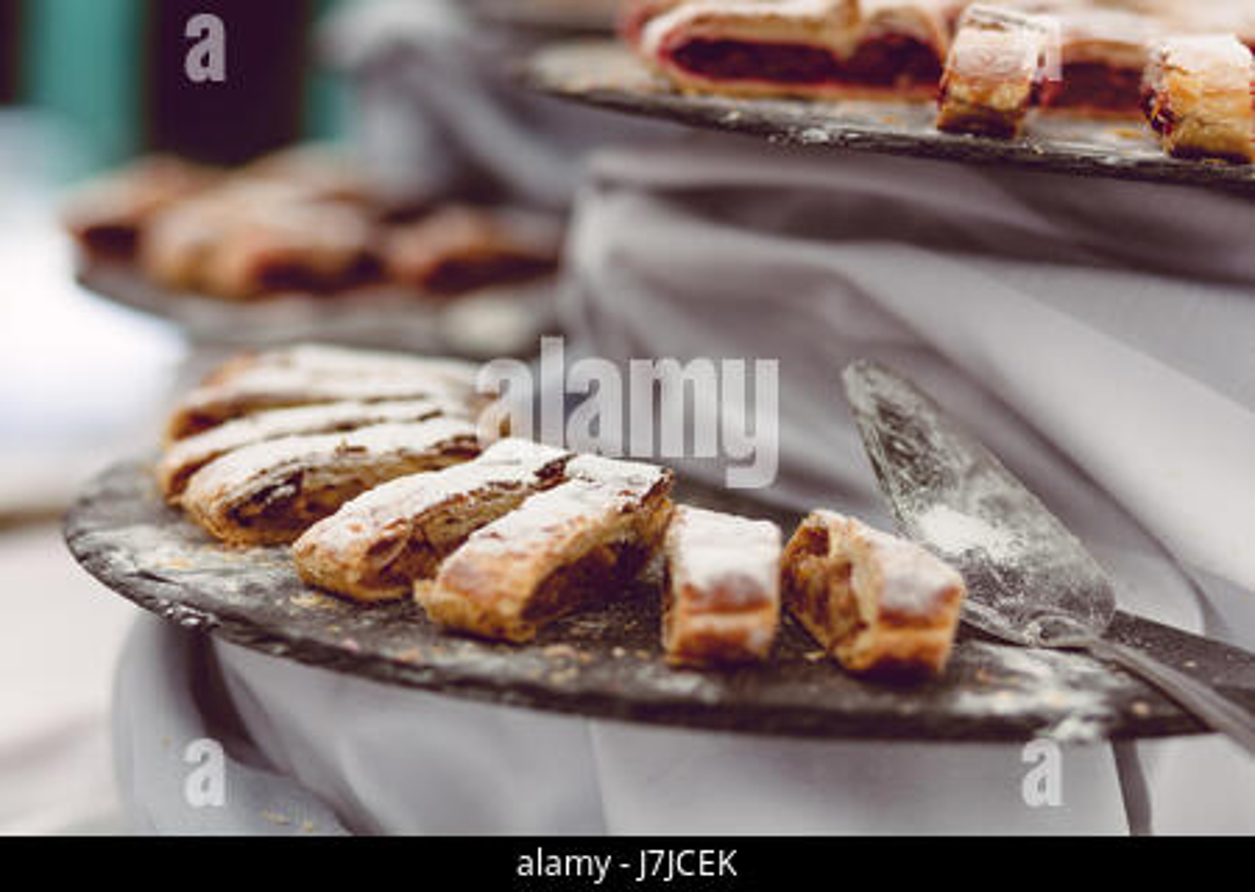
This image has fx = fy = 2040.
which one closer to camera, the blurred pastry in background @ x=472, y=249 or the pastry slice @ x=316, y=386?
pastry slice
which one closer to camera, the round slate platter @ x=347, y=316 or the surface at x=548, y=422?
surface at x=548, y=422
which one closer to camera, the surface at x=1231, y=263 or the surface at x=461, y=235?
surface at x=1231, y=263
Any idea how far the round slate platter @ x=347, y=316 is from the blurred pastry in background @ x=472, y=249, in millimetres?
97
